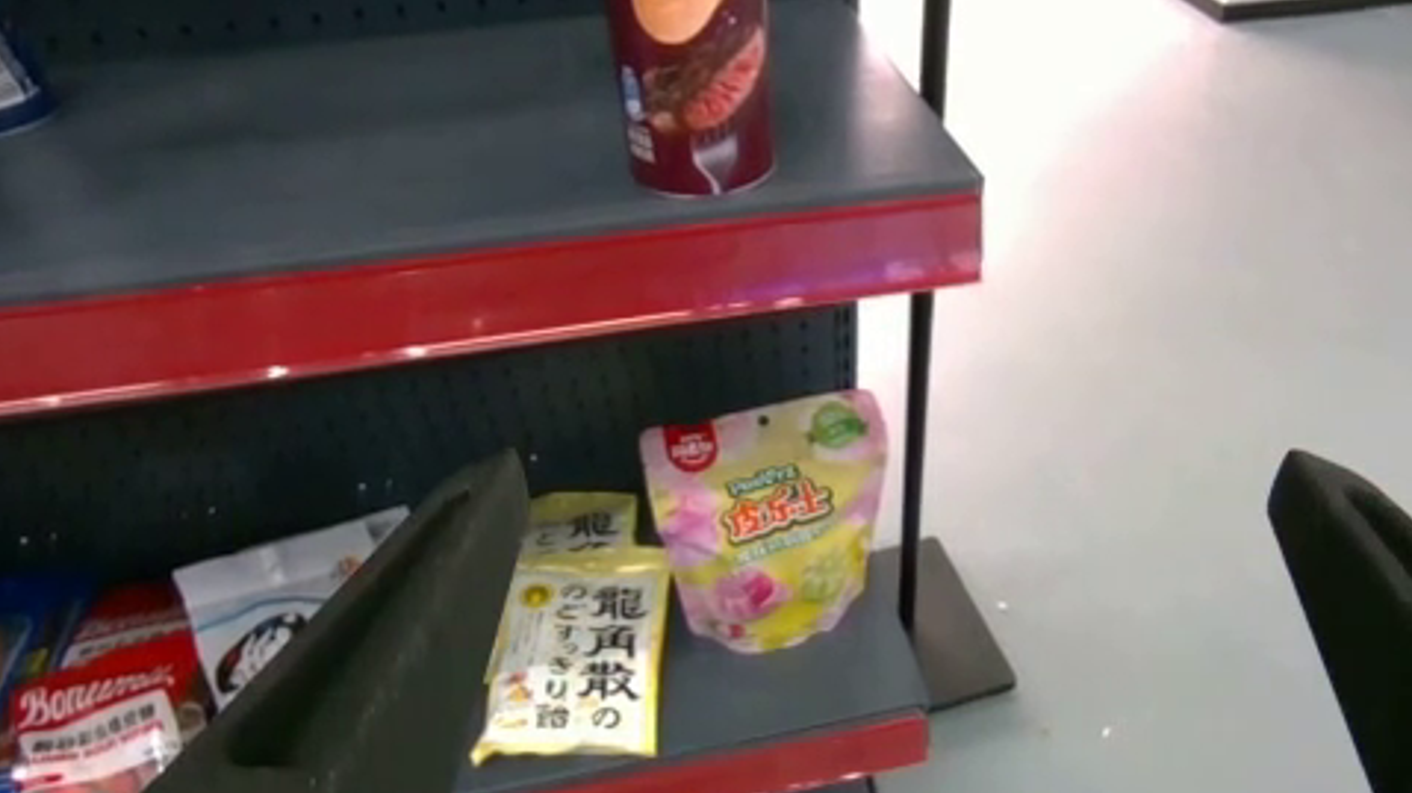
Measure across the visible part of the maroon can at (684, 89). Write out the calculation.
True size ≈ 6.1 cm
Endpoints: (624, 92), (768, 87)
Size in pixels = √((768 − 624)² + (92 − 87)²) = 144 px
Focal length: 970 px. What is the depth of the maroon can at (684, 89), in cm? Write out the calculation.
Depth = focal length × true size / size in pixels = 970 × 6.1 / 144 = 41.1 cm
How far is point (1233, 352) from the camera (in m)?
2.084
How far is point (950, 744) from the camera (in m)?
1.385
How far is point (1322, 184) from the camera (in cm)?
258.6
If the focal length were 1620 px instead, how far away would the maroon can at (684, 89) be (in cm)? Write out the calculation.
Depth = focal length × true size / size in pixels = 1620 × 6.1 / 144 = 68.6 cm
